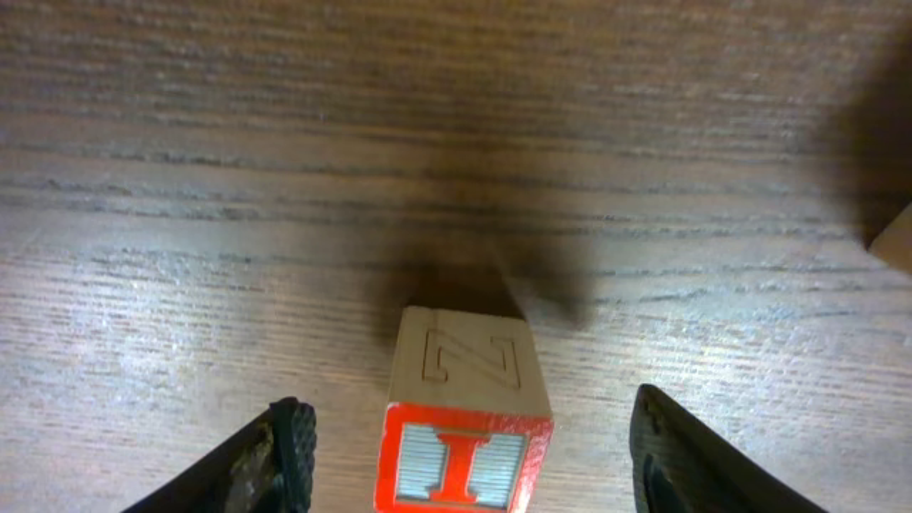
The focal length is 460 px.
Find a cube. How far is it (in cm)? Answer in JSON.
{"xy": [470, 425], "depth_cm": 8.0}
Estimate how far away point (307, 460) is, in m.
0.093
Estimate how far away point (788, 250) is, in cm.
9.9
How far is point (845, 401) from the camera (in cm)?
11.8
